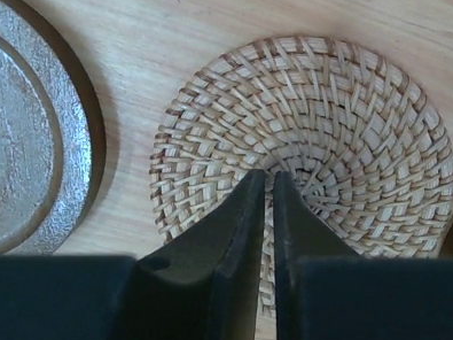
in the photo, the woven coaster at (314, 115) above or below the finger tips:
above
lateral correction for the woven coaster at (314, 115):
right
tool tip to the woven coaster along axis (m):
0.017
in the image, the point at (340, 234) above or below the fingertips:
below
